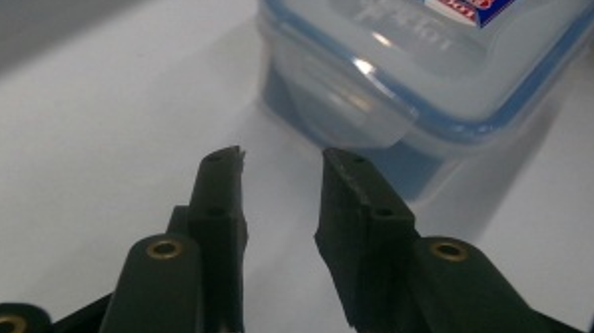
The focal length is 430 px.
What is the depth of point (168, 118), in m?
0.173
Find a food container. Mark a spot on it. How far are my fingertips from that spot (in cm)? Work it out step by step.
Where the fingertips would meet: pixel (291, 203), depth ≈ 11.2 cm
Food container: pixel (425, 46), depth ≈ 13.4 cm
Forward = object depth - fingertip depth = 13.4 - 11.2 = 2.2 cm
Right of the fingertips ≈ 4.4 cm
Down from the fingertips ≈ -4.8 cm
Straight-line distance = √(forward² + right² + down²) = √(2.2² + 4.4² + (-4.8)²) = 6.9 cm
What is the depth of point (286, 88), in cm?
16.3
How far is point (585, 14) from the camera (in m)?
0.154
